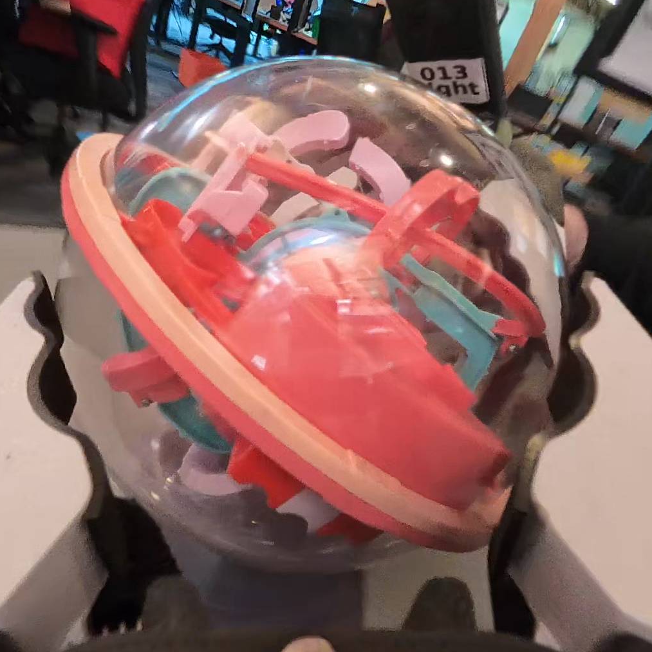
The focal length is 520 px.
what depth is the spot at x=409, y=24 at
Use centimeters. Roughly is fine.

24 centimeters.

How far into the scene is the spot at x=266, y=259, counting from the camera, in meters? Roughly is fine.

0.10 meters.

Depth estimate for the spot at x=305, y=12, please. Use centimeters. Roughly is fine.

268 centimeters.

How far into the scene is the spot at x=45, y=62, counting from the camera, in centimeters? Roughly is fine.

150 centimeters.

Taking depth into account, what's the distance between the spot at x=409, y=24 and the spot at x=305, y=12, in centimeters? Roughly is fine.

287 centimeters.

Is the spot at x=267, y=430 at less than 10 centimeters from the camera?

Yep.

